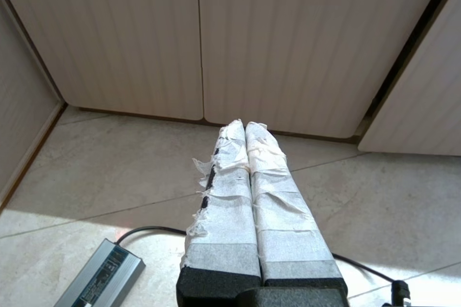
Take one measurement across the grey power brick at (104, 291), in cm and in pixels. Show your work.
Actual size ≈ 11.2 cm
Edges: (79, 272), (121, 304)
Size in the image = √((121 - 79)² + (304 - 272)²) = 53 px
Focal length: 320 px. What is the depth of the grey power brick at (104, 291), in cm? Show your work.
Distance from the camera = focal length · actual size / size in the image = 320 · 11.2 / 53 = 67.6 cm
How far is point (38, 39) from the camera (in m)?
0.778
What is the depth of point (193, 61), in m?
0.768
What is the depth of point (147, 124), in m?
1.010
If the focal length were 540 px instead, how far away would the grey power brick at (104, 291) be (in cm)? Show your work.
Distance from the camera = focal length · actual size / size in the image = 540 · 11.2 / 53 = 114.1 cm
